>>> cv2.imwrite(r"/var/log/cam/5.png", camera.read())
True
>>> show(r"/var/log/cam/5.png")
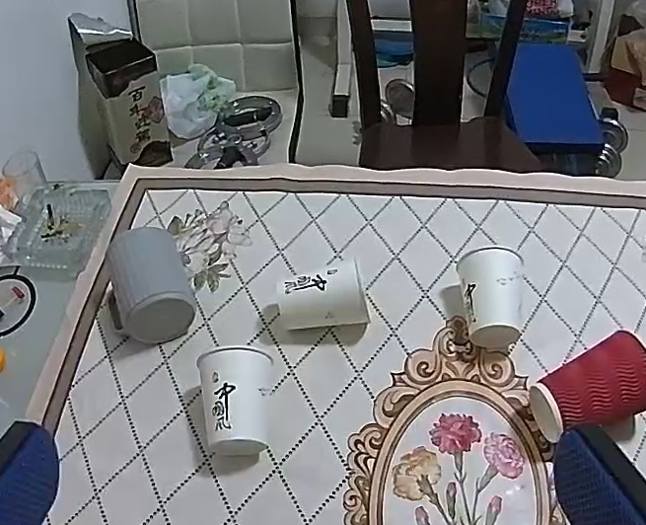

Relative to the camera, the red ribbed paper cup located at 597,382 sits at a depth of 19.8 inches.
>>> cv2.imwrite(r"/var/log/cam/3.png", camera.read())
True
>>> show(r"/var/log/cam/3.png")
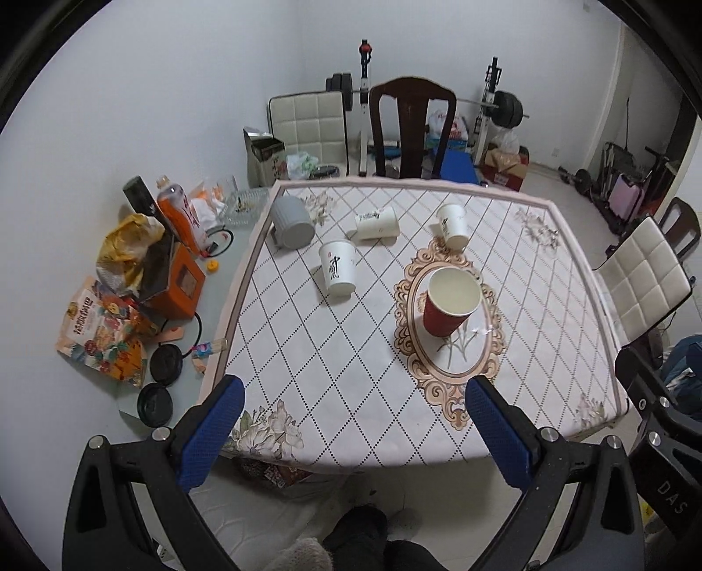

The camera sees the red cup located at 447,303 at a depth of 14.7 inches.
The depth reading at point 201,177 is 28.5 inches.
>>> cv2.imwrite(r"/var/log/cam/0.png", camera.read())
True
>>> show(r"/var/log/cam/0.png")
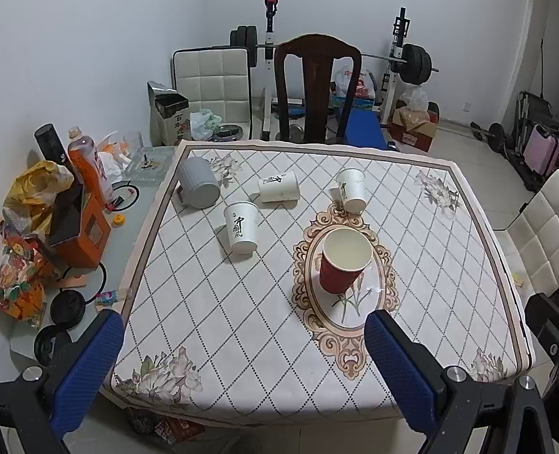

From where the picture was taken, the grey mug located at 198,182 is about 24.3 inches away.
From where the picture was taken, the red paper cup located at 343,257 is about 18.4 inches away.
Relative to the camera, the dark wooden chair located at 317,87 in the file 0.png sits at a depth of 50.3 inches.
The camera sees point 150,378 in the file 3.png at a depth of 16.5 inches.
